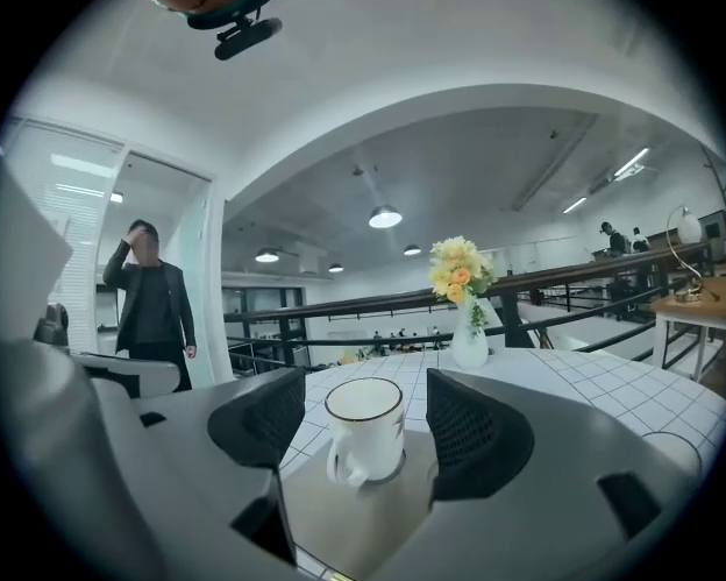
The real-world distance between the spot at pixel (464, 213) and the spot at pixel (248, 283) is approximately 631 centimetres.
From the viewpoint of this photo, the spot at pixel (248, 283) is 440 centimetres away.
In this image, the depth of the spot at pixel (229, 326) is roughly 411 centimetres.
From the viewpoint of this photo, the spot at pixel (305, 183) is 266 centimetres away.
